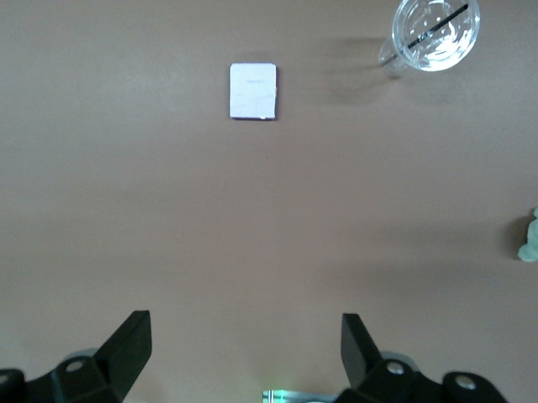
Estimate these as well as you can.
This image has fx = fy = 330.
Where does the black straw at (432, 29) sit laterally compared with the fingertips?
0.199 meters right.

On the wrist camera, does the arm need to shift up or down to be pointed dead at the black straw at (432, 29)?
Up.

How far ahead along the tool axis is the black straw at (432, 29) from the TCP?
0.235 meters.

